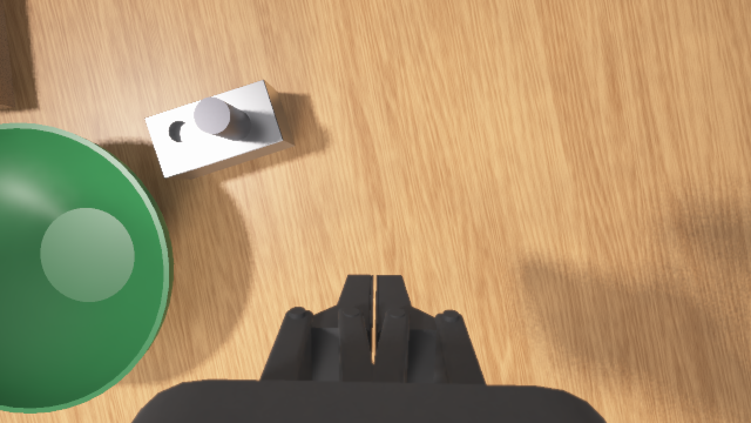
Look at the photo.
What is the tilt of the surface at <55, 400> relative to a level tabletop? 77°
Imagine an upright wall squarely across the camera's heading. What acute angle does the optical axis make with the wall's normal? 87°
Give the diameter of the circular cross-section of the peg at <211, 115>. 1.9cm
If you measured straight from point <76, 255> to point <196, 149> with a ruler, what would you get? 12.9cm
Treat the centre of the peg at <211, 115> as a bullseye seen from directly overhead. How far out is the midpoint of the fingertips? 11.5cm
